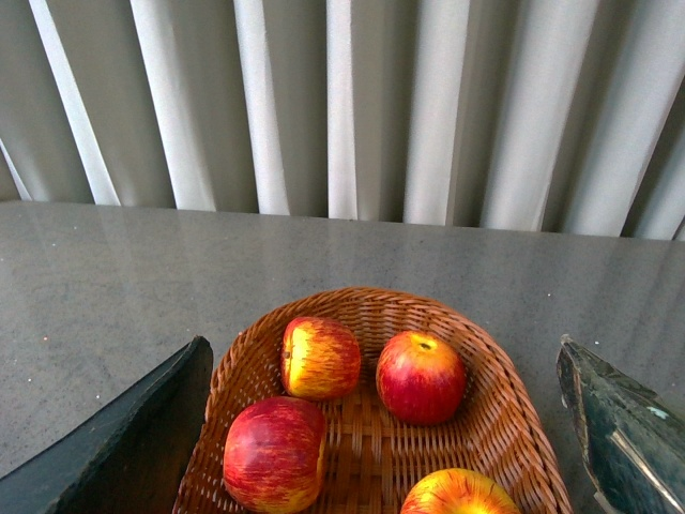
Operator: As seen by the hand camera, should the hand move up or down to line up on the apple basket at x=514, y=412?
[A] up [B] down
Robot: [B]
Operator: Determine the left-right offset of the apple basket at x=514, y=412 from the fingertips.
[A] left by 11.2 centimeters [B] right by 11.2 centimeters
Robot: [B]
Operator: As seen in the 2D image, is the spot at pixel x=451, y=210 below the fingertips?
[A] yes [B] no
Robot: [B]
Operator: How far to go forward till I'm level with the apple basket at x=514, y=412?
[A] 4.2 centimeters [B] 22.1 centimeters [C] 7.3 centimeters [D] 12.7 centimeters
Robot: [D]
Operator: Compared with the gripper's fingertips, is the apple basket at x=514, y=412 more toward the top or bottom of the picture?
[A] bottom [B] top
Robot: [A]
